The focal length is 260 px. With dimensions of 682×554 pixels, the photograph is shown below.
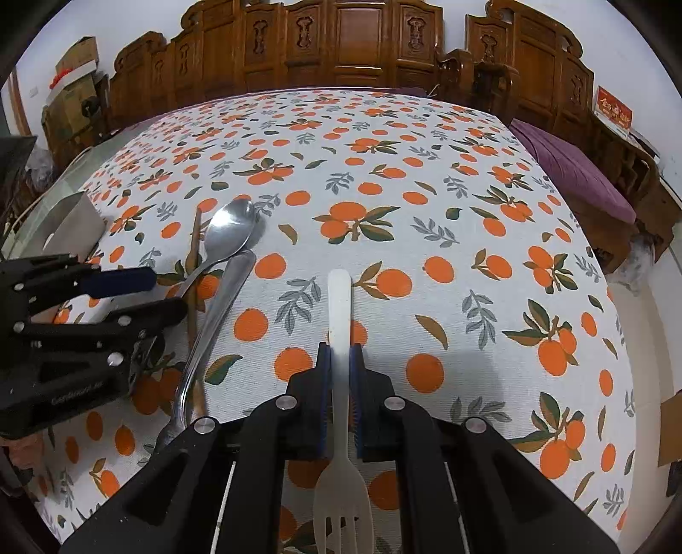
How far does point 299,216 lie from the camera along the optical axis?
194mm

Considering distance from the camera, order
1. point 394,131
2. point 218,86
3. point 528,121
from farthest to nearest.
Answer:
point 218,86 > point 528,121 > point 394,131

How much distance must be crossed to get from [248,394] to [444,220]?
0.181 metres

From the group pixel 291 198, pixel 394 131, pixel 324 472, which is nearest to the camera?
pixel 324 472

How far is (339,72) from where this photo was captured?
84.5 centimetres

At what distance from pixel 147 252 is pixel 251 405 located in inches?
6.43

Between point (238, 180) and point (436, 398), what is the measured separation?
0.249 meters

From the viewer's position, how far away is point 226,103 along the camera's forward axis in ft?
1.510

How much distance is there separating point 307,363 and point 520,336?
0.419 ft

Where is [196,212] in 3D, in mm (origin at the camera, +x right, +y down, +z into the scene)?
(-130, -68, 206)

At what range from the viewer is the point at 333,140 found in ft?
0.904

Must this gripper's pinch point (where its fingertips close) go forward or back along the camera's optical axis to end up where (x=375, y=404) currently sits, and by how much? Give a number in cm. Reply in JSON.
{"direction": "back", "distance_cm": 4.7}

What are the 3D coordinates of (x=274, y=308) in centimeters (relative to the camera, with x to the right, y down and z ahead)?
(-3.7, 1.2, 14.8)

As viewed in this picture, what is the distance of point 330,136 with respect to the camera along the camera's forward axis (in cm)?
28.5

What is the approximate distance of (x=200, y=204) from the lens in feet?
0.697

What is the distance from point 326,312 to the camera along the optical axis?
0.146 meters

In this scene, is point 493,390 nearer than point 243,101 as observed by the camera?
Yes

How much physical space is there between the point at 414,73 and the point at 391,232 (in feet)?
3.550

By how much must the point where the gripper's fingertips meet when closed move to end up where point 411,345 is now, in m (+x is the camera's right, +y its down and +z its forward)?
(0.037, -0.006, 0.004)

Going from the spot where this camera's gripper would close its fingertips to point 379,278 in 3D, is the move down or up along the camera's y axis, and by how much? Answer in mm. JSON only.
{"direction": "up", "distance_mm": 42}

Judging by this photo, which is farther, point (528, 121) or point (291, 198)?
point (528, 121)

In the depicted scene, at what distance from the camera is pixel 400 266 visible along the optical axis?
16.4cm

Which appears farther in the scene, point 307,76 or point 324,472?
point 307,76

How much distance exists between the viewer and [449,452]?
64 millimetres

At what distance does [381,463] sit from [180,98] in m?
1.697

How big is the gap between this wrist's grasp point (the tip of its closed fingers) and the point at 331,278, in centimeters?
5.1

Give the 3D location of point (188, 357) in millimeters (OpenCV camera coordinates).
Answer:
(-87, 40, 129)
